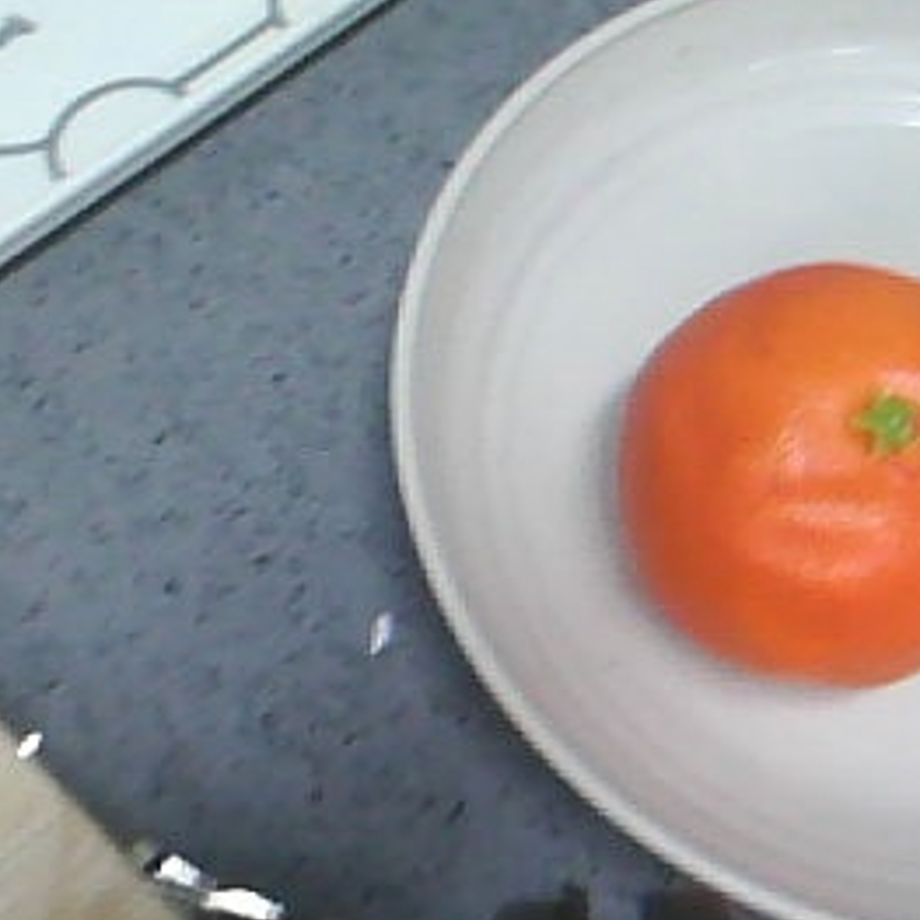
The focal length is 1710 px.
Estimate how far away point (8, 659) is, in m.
0.291
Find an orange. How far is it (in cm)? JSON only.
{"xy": [837, 477], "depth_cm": 25.9}
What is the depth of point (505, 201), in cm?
31.7
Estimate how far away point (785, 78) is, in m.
0.344
